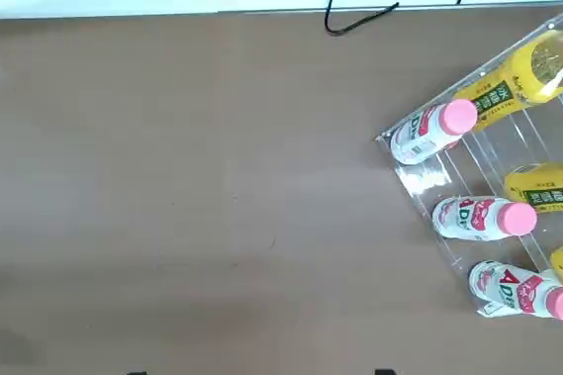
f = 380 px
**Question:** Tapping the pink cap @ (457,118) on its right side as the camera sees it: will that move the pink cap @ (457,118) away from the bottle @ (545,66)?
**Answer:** yes

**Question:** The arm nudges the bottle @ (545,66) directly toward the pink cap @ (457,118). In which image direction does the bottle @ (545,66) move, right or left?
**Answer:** left

